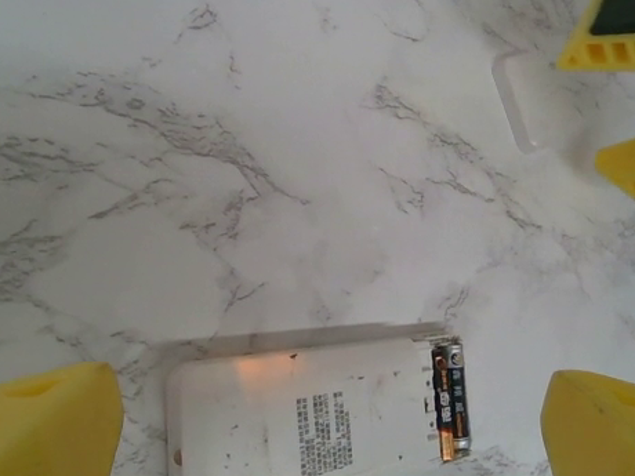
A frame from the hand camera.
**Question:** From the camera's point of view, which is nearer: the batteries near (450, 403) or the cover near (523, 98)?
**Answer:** Looks like the batteries.

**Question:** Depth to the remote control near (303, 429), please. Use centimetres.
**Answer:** About 17.6 cm from the camera.

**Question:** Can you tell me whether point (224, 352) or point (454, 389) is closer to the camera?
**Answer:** point (224, 352)

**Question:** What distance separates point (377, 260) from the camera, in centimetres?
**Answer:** It's about 22.7 cm away.

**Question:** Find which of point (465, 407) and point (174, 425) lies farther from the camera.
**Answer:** Point (465, 407) is farther.

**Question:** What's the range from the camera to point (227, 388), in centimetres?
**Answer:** Close to 16.5 cm.

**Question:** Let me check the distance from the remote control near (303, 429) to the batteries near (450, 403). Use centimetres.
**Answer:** approx 7.3 cm

